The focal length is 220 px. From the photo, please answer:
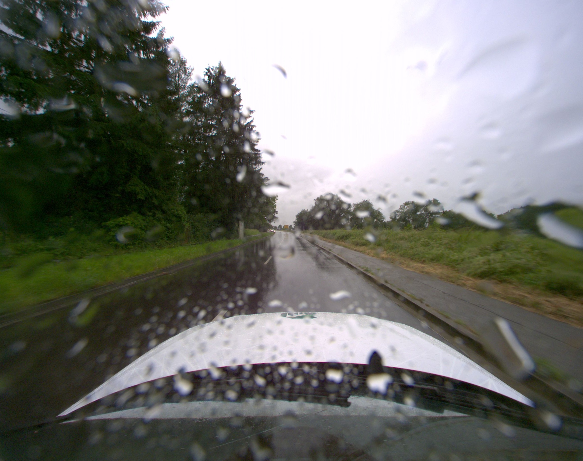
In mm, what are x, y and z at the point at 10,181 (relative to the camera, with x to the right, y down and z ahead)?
(-15143, -2504, 11589)

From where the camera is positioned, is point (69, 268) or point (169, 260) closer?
point (69, 268)

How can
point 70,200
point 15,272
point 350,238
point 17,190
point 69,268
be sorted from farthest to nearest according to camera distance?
point 350,238 > point 70,200 > point 17,190 > point 69,268 > point 15,272

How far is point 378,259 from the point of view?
34.7 feet

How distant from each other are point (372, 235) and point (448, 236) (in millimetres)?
8227

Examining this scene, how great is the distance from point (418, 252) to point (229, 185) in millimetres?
26576

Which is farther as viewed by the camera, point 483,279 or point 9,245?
point 9,245

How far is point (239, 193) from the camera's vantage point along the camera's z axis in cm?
2868

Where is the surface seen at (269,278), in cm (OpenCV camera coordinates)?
(-84, 154, 699)

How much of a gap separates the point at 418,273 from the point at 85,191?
61.5 ft

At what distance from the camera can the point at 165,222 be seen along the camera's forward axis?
15521 mm

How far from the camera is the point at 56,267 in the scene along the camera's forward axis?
5.36 meters

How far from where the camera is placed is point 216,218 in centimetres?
2560

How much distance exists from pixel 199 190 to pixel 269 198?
16.5 meters

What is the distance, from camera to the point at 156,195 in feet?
48.6

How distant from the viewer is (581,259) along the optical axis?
488cm

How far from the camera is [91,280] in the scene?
540 centimetres

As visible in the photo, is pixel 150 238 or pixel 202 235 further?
pixel 202 235

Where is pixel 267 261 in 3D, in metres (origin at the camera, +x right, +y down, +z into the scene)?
(-1.35, 1.56, 10.60)

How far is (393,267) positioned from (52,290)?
9.51 metres

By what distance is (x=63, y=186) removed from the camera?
13.5 meters

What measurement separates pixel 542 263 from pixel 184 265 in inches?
466

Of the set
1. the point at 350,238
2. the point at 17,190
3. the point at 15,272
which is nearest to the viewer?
the point at 15,272
